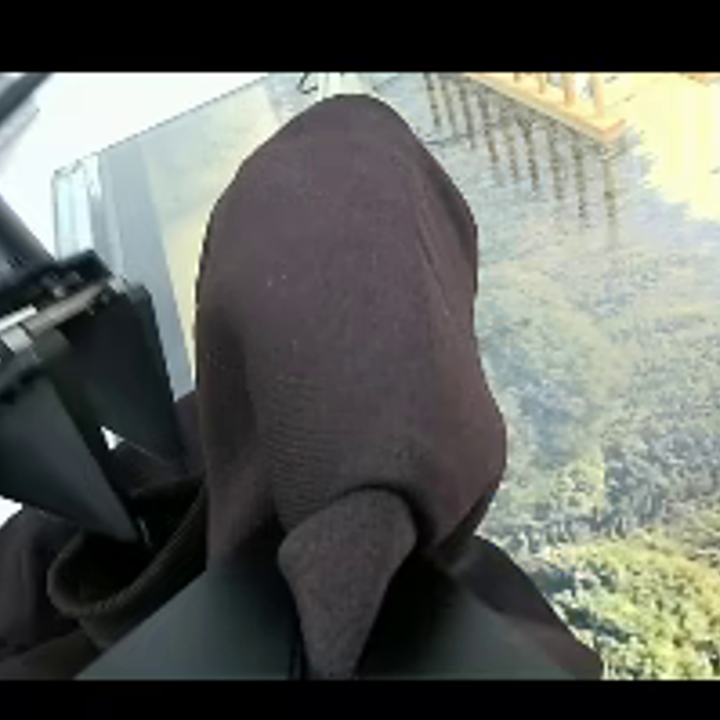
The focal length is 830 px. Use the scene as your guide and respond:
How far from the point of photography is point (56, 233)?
90.4cm

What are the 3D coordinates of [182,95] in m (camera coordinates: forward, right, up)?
(1.089, -0.229, 0.341)

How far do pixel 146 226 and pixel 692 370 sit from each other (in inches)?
21.98

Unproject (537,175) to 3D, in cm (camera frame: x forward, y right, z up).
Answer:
(72.3, 14.9, 15.5)

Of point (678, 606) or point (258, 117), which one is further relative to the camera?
point (258, 117)

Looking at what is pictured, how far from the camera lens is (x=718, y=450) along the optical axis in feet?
1.513

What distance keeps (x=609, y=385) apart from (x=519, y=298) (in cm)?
11.3

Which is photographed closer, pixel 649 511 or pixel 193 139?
pixel 649 511

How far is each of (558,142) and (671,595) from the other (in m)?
0.462

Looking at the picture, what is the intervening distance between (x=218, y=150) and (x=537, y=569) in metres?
0.657

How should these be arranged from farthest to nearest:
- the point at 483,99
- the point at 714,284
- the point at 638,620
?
the point at 483,99 → the point at 714,284 → the point at 638,620

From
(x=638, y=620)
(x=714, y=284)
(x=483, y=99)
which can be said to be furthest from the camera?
(x=483, y=99)

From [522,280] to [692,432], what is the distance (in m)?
0.190

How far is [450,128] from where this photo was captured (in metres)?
0.828

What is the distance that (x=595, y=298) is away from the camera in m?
0.587

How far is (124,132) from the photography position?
41.63 inches

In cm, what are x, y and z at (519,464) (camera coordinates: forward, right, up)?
(49.2, 9.4, -6.2)

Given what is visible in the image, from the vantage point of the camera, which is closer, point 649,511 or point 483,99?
point 649,511

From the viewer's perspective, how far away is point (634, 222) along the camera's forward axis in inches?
25.03

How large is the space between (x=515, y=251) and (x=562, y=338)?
112mm

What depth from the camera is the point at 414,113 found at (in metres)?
0.868

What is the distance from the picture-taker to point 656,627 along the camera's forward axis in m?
0.392

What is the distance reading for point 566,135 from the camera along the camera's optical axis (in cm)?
75.5
